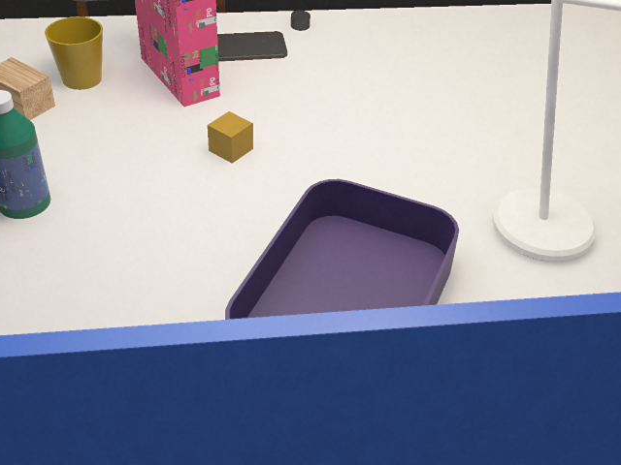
Query: Need depth of the point at (397, 136) from the camera. Report lengths in millimeters. Number only.
Result: 1202
Query: Along the viewing direction, how far away is the bottle located at (13, 159) (millimeters)? Number only.
Result: 982
Query: The point at (387, 224) and the point at (279, 102): which of them is farther from the lens?
Result: point at (279, 102)
